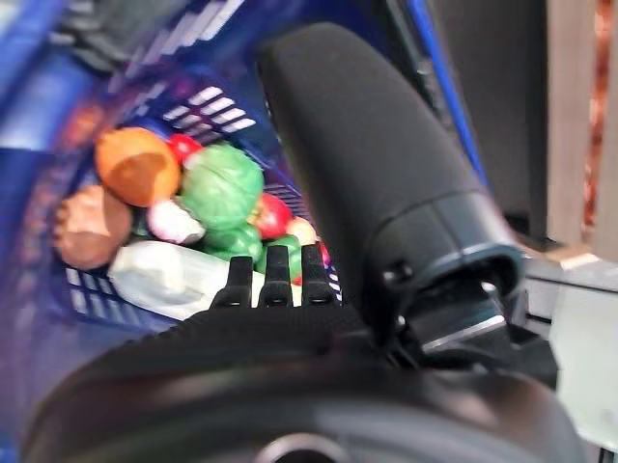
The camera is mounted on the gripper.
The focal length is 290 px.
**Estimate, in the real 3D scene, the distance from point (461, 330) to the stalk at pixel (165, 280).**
25.9 cm

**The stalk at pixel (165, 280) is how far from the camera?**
26.1 cm

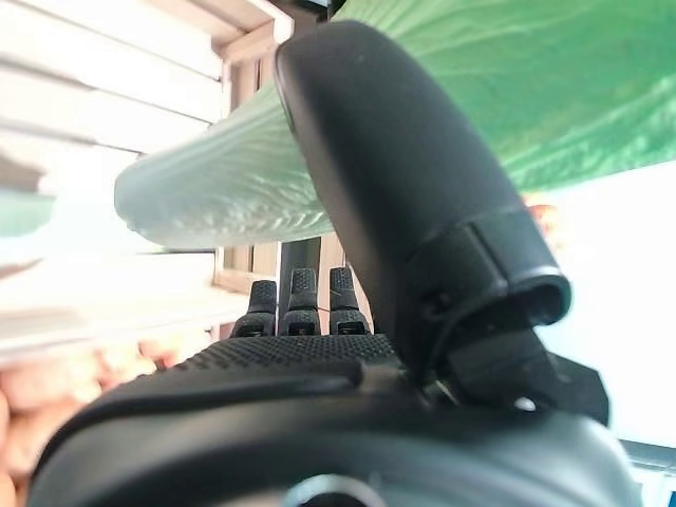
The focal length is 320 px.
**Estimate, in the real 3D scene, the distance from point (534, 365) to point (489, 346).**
0.8 cm

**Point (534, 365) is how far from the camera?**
5.7 cm

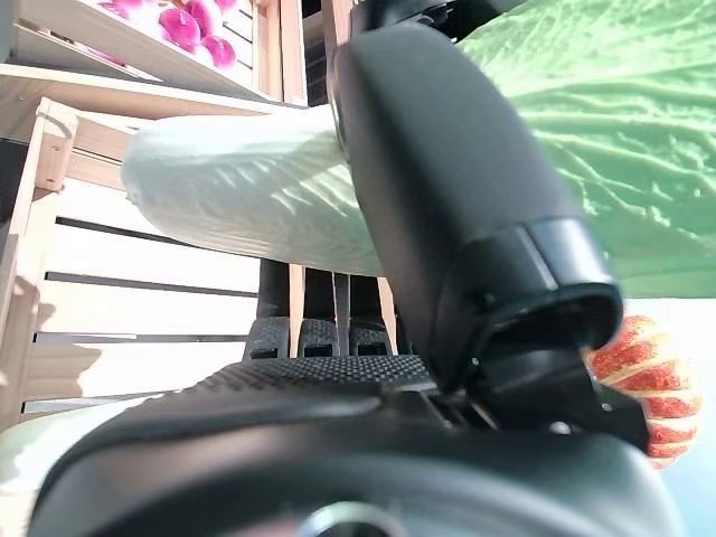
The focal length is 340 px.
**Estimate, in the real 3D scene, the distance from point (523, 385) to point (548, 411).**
0.6 cm

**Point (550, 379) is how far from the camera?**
5.6 cm

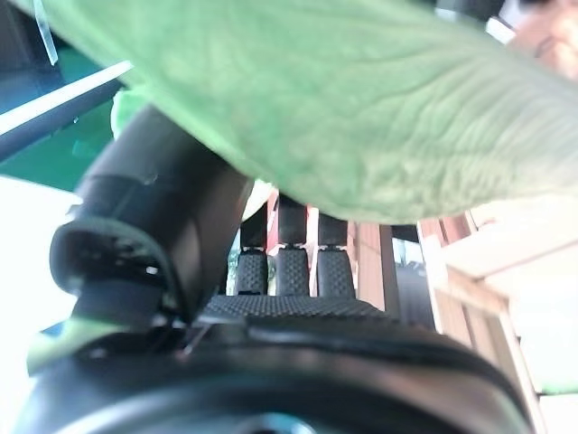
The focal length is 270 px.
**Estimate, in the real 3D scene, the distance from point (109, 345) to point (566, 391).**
48.7 cm

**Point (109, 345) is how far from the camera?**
5.0 cm

